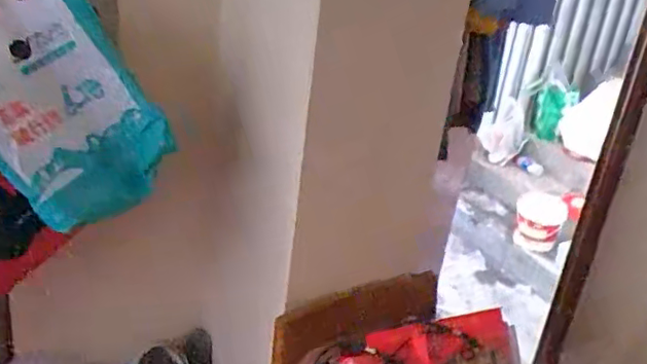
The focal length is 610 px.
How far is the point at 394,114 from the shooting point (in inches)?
59.81

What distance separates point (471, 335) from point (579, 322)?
4.201 feet

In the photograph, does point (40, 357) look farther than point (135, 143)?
Yes

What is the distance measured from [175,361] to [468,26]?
109.0cm

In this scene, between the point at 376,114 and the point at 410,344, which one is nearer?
the point at 410,344

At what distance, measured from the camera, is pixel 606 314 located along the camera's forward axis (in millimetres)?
2297

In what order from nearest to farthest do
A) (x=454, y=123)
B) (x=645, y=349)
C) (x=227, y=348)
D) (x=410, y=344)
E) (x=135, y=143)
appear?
(x=135, y=143) < (x=410, y=344) < (x=227, y=348) < (x=454, y=123) < (x=645, y=349)

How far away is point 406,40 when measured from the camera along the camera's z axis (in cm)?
124.9

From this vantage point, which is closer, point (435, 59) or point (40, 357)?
point (435, 59)

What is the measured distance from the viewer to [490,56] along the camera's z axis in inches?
65.95

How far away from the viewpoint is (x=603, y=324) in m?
2.294

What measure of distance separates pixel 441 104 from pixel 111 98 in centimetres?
79.0

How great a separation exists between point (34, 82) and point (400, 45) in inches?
27.64

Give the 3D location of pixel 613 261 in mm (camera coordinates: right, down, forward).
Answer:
(1110, 304, 2299)

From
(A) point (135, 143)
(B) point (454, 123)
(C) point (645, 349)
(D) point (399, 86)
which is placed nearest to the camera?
(A) point (135, 143)

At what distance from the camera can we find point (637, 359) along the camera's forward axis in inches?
86.46

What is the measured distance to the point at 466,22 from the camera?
1.196 metres

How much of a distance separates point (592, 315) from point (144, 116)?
1925 millimetres

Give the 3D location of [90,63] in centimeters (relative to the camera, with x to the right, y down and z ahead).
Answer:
(-39.9, -20.4, 104.4)

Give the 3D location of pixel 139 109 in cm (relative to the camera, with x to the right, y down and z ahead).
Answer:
(-32.9, -13.1, 109.2)

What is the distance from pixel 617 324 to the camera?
2262 mm

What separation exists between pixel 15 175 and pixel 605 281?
2.108m

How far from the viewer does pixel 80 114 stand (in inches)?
41.90
